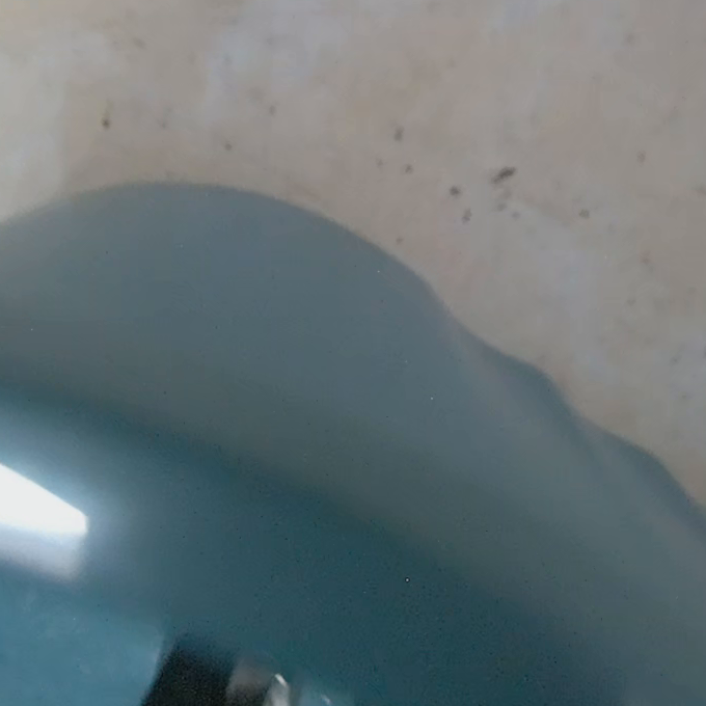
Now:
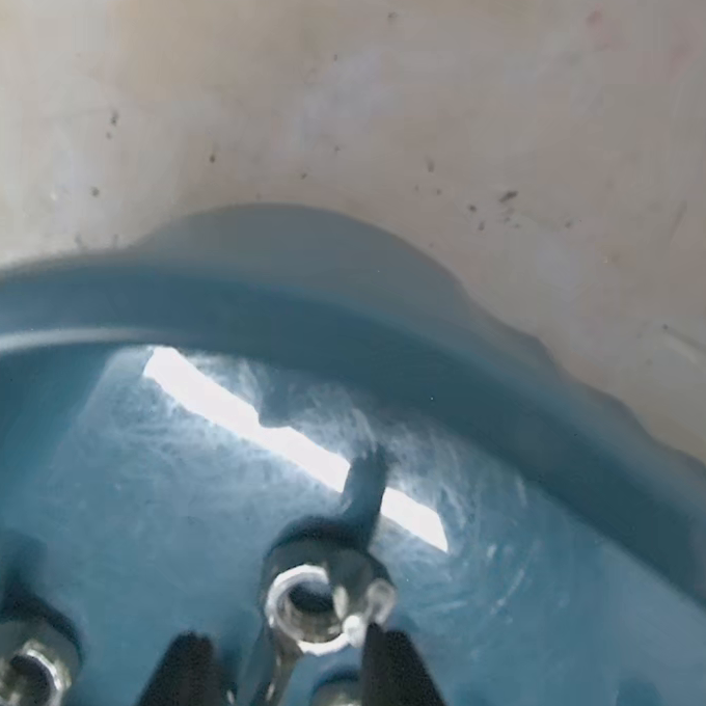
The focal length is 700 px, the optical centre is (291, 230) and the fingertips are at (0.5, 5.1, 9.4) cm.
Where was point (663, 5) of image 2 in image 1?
out of view
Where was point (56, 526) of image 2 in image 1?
out of view
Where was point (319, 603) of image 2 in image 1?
[250, 697]
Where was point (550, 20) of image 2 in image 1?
out of view
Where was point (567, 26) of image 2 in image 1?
out of view
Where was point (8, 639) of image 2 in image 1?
out of view
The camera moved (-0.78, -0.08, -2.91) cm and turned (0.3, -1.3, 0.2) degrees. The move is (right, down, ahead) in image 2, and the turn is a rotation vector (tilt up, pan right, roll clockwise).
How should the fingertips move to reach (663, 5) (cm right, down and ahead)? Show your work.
In image 1: out of view, so can't triangulate
Depth ~ 9.8 cm
Right of the camera ~ 5.2 cm
Down from the camera ~ -3.0 cm
Offset = (right, down, depth) - fingertips = (5.2, -3.0, 9.8) - (0.5, 5.1, 9.4) = (4.7, -8.1, 0.4) cm
Between the fingers? no
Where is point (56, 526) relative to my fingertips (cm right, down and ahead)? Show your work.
In image 1: out of view, so can't triangulate
Depth ~ 13.2 cm
Right of the camera ~ -4.4 cm
Down from the camera ~ 5.2 cm
Offset = (right, down, depth) - fingertips = (-4.4, 5.2, 13.2) - (0.5, 5.1, 9.4) = (-4.9, 0.1, 3.8) cm
Between the fingers? no
